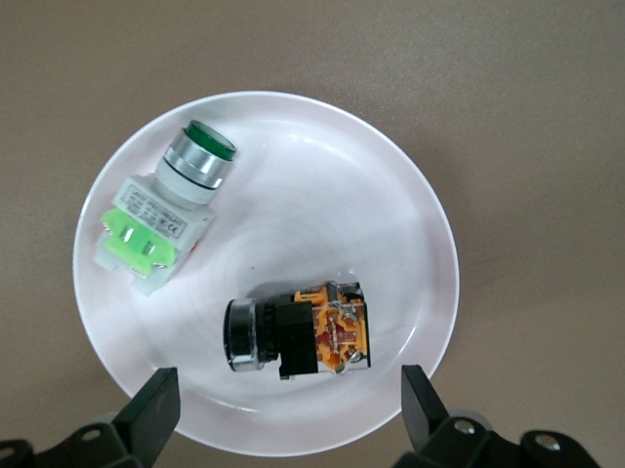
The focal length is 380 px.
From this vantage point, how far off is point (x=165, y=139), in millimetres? 174 millimetres
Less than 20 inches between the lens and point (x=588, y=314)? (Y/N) Y
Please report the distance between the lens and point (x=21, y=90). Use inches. 7.2 inches
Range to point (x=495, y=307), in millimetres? 199 millimetres
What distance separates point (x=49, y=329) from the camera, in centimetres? 21.2 centimetres
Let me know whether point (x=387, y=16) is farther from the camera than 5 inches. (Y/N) Y
